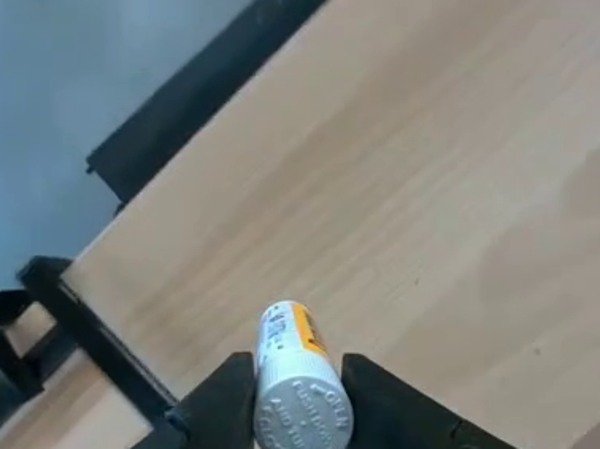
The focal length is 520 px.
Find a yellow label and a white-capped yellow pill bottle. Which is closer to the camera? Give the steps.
Yellow label: at (313, 343), depth ≈ 11.0 cm
White-capped yellow pill bottle: at (303, 418), depth ≈ 8.9 cm
Compare the depths: 8.9 < 11.0
Answer: white-capped yellow pill bottle
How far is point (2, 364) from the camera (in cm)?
33.5
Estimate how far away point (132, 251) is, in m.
0.213
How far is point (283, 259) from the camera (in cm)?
20.9
